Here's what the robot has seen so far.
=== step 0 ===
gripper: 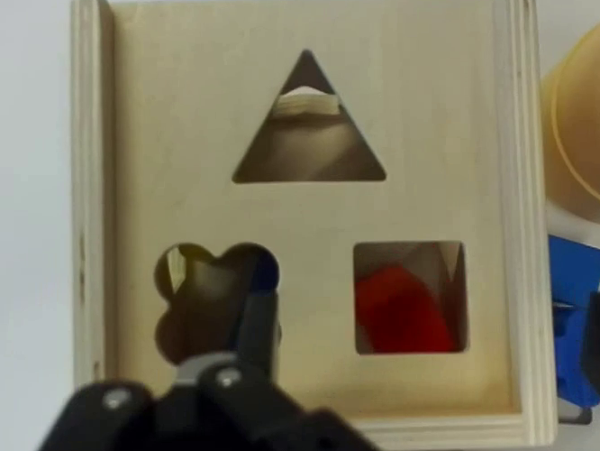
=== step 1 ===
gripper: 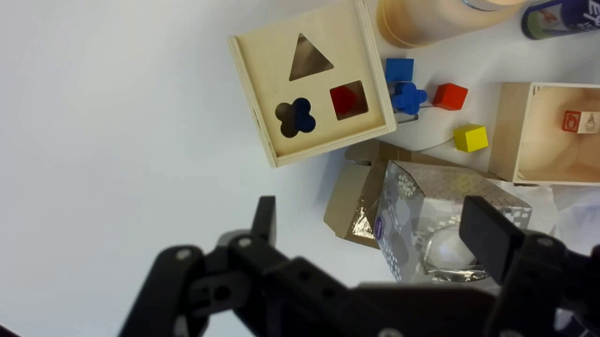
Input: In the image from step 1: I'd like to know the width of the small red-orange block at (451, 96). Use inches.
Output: 1.5
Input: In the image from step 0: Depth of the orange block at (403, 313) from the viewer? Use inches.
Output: 8.3
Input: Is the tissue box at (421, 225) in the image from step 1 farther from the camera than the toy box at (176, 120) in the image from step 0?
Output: Yes
